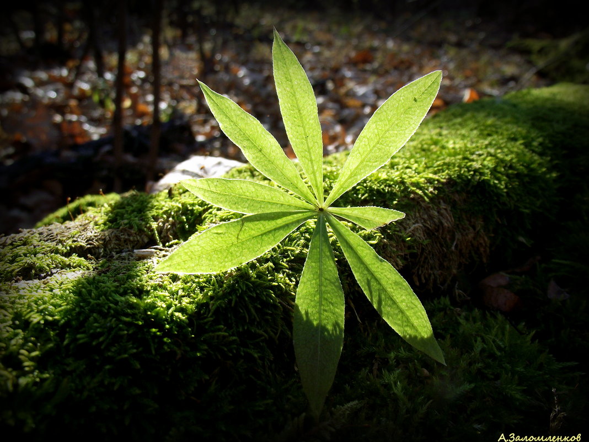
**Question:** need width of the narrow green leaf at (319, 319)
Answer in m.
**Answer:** Approximately 0.018 m

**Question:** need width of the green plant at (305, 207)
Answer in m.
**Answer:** Approximately 0.105 m

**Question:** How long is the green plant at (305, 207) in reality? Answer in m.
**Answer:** Approximately 0.157 m

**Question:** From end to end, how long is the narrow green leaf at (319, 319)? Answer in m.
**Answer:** Approximately 0.077 m

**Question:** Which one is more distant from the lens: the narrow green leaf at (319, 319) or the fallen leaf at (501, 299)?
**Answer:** The fallen leaf

